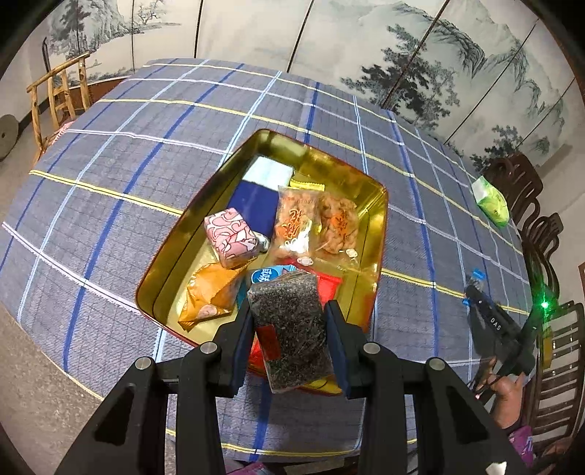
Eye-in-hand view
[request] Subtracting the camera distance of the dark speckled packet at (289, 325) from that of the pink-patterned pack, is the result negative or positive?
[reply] Positive.
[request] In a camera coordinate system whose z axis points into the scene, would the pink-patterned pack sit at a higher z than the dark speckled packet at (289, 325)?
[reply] Yes.
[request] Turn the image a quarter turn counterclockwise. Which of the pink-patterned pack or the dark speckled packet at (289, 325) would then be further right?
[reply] The dark speckled packet.
